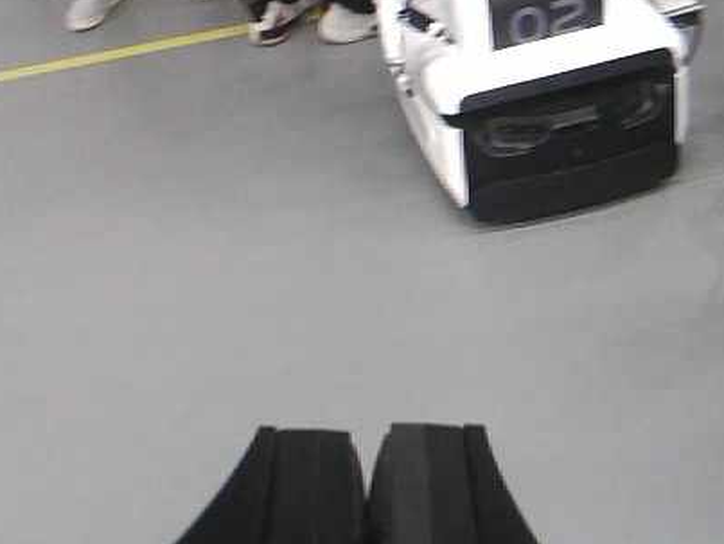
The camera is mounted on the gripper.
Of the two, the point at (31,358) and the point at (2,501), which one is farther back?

The more distant is the point at (31,358).

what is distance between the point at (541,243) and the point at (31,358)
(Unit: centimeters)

Roughly 91cm in a straight line.

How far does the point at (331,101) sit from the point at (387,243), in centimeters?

They're about 58cm apart.

